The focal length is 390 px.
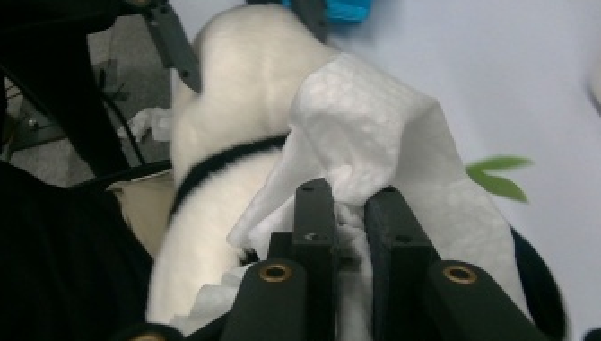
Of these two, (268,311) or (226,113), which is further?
(226,113)

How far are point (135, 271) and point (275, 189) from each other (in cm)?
31.2

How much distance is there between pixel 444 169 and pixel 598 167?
8.49 inches

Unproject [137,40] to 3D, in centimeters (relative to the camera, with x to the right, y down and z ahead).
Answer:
(-63.8, -50.8, 154.0)

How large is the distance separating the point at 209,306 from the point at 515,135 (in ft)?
0.88

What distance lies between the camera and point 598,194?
24.9cm

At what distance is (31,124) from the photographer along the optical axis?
1.32 meters

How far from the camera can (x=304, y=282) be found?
66 millimetres

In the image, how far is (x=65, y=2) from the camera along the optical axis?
0.39 meters

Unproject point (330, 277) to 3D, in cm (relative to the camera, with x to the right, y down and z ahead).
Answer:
(0.6, 2.1, 7.5)

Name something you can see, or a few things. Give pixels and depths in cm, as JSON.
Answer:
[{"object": "white wipe", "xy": [374, 135], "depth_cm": 9.5}]

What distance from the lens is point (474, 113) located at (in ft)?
0.98

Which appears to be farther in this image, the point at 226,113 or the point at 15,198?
the point at 15,198

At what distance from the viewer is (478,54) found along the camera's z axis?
1.086ft

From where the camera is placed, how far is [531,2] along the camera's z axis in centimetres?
35.6

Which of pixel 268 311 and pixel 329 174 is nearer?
pixel 268 311

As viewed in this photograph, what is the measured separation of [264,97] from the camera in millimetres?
202

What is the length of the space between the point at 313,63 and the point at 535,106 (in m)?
0.19
